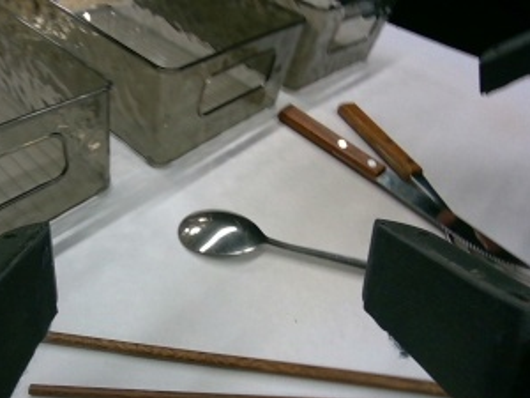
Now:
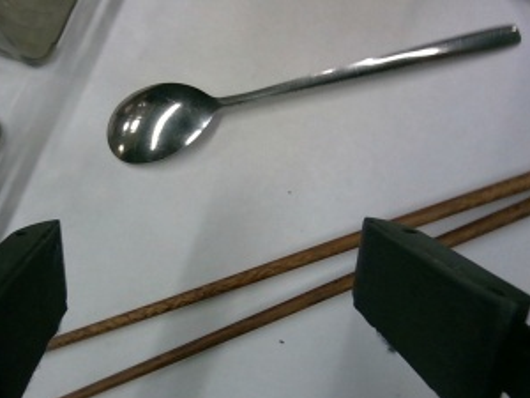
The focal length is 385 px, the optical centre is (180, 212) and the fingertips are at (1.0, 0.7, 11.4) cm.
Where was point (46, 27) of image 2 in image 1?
[171, 150]
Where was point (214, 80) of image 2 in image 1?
[268, 228]
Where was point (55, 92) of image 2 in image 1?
[156, 185]
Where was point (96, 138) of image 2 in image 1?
[171, 222]
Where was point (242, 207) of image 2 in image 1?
[257, 315]
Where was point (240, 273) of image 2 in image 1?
[239, 357]
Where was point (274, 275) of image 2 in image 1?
[265, 371]
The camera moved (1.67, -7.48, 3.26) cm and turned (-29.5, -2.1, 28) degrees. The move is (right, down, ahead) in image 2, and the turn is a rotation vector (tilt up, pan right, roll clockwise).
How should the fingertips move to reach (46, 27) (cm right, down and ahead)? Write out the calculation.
Same point in image 1: (171, 150)
Lens distortion: small
With the camera's turn undone = (171, 150) rotated by (29.5, 2.1, -28) degrees = (93, -73)
Parallax in y = -73 − 27 = -100 px
Pixels from centre = -73 − 212 = -285 px
Depth = (focal length × move down − pixels from centre × move ahead) / parallax = (385 × (-7.48) − (-285) × 3.26) / (-100) = (-2879.8 − (-929.1)) / (-100) = -1950.7 / (-100) = 19.5 cm
Right of the camera = (x − centre x) × depth / focal length = (46 − 180) × 19.5 / 385 = -6.8 cm
Down from the camera = (y − centre y) × depth / focal length = (27 − 212) × 19.5 / 385 = -9.4 cm
From the fingertips = (right, down, depth) − fingertips = (-6.8, -9.4, 19.5) − (1.0, 0.7, 11.4) = (-7.8, -10.1, 8.1) cm
Between the fingers? no
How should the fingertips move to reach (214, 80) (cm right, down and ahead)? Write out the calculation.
Same point in image 1: (268, 228)
Lens distortion: small
With the camera's turn undone = (268, 228) rotated by (29.5, 2.1, -28) degrees = (240, -35)
Parallax in y = -35 − 80 = -115 px
Pixels from centre = -35 − 212 = -247 px
Depth = (focal length × move down − pixels from centre × move ahead) / parallax = (385 × (-7.48) − (-247) × 3.26) / (-115) = (-2879.8 − (-805.22)) / (-115) = -2074.58 / (-115) = 18.0 cm
Right of the camera = (x − centre x) × depth / focal length = (214 − 180) × 18.0 / 385 = 1.6 cm
Down from the camera = (y − centre y) × depth / focal length = (80 − 212) × 18.0 / 385 = -6.2 cm
From the fingertips = (right, down, depth) − fingertips = (1.6, -6.2, 18.0) − (1.0, 0.7, 11.4) = (0.6, -6.9, 6.6) cm
Between the fingers? no
